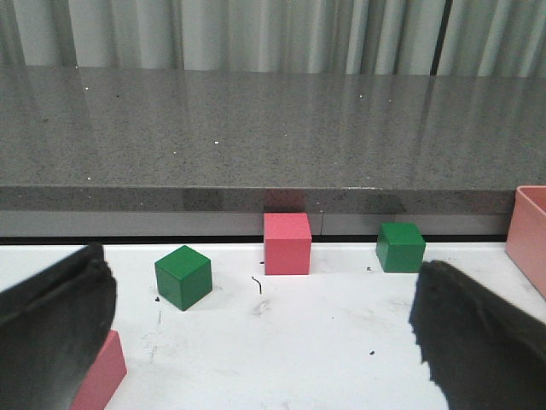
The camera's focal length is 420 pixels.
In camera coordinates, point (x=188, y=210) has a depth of 59cm.
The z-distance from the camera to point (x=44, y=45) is 108cm.
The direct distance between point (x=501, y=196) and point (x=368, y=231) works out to 19cm.
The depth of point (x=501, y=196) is 59cm.
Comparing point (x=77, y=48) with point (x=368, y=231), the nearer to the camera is point (x=368, y=231).
